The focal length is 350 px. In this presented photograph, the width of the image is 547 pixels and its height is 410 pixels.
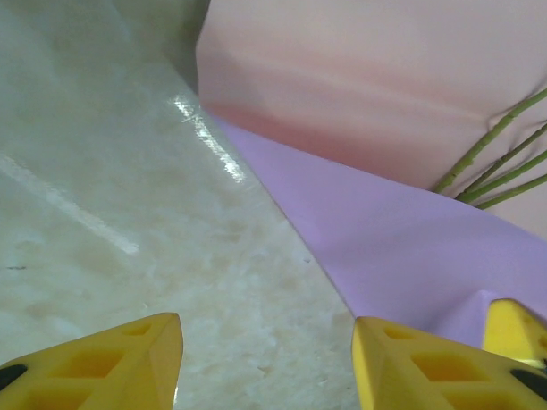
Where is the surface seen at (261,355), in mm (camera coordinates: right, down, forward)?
(-10, 124, 289)

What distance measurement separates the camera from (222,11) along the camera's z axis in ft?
0.419

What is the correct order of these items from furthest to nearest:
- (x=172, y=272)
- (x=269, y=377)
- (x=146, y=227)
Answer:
(x=269, y=377), (x=172, y=272), (x=146, y=227)

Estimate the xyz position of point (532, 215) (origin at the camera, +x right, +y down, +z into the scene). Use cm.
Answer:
(26.8, 1.1, 36.7)

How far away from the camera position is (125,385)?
0.060 m

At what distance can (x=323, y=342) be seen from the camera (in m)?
0.327

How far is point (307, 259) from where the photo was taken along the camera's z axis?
0.786 feet

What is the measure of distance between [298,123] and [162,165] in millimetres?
68

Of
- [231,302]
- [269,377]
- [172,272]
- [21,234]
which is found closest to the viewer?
[21,234]

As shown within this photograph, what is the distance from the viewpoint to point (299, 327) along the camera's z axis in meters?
0.290

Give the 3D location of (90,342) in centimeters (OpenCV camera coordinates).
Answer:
(-3.9, 2.9, 7.3)

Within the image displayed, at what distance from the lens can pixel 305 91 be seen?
0.163 m

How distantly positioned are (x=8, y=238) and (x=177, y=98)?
90 mm

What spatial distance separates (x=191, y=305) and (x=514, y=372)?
17.9cm

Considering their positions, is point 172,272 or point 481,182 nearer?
point 172,272

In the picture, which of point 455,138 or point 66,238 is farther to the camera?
point 455,138

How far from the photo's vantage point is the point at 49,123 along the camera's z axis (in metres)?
0.123

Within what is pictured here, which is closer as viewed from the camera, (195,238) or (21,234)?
(21,234)

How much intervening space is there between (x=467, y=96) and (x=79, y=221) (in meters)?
0.226

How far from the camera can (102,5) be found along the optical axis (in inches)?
4.35

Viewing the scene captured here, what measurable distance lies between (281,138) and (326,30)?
5.1 cm

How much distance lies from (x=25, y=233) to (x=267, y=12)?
0.133 metres

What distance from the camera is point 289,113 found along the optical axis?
0.166 meters
